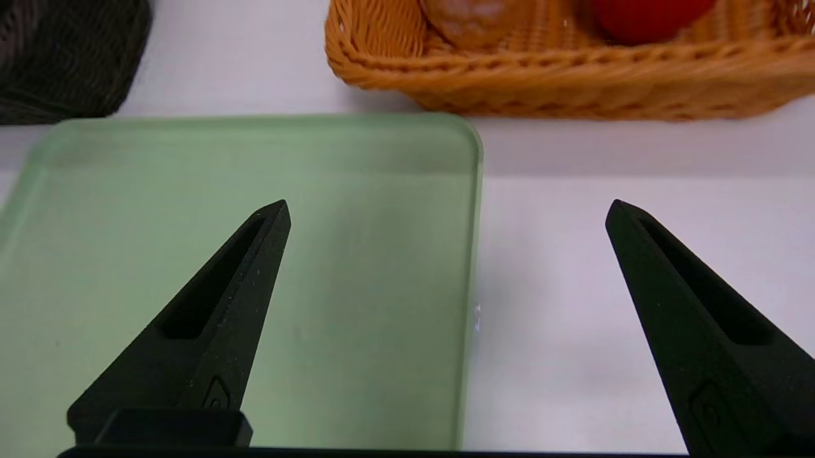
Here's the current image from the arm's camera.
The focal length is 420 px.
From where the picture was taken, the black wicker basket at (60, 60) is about 0.299m away.
